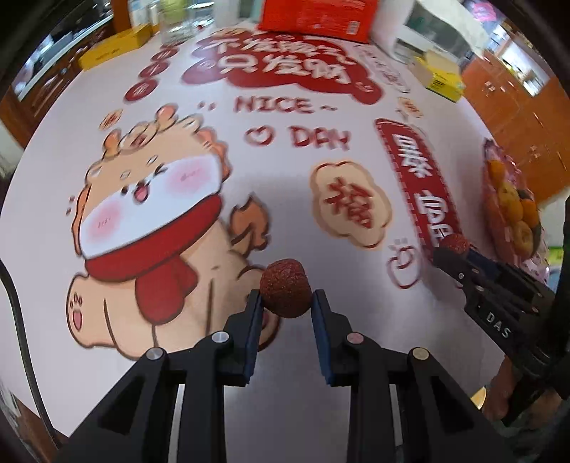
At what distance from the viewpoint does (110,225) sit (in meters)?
0.153

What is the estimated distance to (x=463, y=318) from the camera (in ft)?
0.582

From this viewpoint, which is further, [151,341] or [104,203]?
[104,203]

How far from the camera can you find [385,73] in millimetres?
311

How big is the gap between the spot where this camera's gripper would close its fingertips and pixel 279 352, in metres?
0.050

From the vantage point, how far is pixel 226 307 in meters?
0.151

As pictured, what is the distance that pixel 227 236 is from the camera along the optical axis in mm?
167

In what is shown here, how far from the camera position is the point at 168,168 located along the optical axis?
178 millimetres

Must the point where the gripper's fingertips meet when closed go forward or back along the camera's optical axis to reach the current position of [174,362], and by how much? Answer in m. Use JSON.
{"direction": "back", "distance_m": 0.067}

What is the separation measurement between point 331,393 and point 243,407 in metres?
0.070

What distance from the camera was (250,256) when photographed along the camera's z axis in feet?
0.542

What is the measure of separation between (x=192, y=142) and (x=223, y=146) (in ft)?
0.109

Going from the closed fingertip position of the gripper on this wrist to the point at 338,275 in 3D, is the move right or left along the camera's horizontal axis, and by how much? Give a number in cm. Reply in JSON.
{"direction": "right", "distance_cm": 4.4}

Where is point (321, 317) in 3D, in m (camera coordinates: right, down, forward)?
(0.016, 0.033, 0.090)

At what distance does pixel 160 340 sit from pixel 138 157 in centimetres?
17.5

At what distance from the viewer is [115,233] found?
0.498ft

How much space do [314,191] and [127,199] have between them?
6.87 inches

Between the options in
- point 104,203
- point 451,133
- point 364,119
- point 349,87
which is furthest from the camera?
point 451,133

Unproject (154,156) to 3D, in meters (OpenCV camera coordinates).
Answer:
(-0.129, -0.084, 0.179)

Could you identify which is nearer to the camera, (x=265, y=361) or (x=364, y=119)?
(x=265, y=361)

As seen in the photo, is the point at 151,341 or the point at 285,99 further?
the point at 285,99

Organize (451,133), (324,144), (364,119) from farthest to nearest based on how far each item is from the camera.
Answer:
(451,133), (364,119), (324,144)

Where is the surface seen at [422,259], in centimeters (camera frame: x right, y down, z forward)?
(14.0, 1.8, 18.9)

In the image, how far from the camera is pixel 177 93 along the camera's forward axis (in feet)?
0.694

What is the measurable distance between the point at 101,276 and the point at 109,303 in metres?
0.025

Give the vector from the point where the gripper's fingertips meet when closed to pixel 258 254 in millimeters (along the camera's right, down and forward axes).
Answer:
(-19, -25, 36)

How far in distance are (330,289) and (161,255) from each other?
13.7 cm
